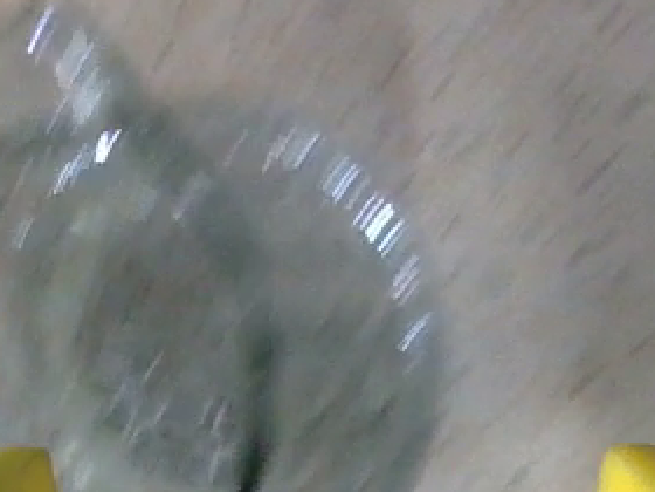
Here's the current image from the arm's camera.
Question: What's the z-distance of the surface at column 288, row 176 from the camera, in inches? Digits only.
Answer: 8.4

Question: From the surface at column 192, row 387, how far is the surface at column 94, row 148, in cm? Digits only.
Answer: 6.2

